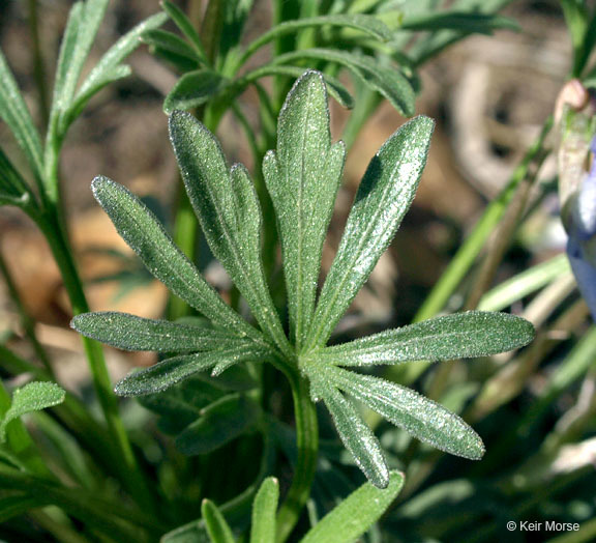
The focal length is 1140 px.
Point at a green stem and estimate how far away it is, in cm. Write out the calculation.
Location: (95, 361)
Edges: (46, 216), (143, 504)
Apparent size = sqrt((143 - 46)**2 + (504 - 216)**2) = 304 px
Real size ~ 3.0 cm
Distance from the camera = focal length * real size / apparent size = 1140 * 3.0 / 304 = 11.2 cm
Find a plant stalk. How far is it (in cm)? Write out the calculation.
Location: (303, 455)
Edges: (282, 542), (305, 380)
Apparent size = sqrt((305 - 282)**2 + (542 - 380)**2) = 164 px
Real size ~ 1.4 cm
Distance from the camera = focal length * real size / apparent size = 1140 * 1.4 / 164 = 9.7 cm
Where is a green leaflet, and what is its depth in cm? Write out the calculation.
Location: (302, 192)
Edges: (298, 349), (306, 72)
Apparent size = sqrt((306 - 298)**2 + (349 - 72)**2) = 277 px
Real size ~ 2.2 cm
Distance from the camera = focal length * real size / apparent size = 1140 * 2.2 / 277 = 9.1 cm
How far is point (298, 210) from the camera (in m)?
0.09
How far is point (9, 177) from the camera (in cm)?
10.4
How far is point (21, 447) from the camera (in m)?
0.10
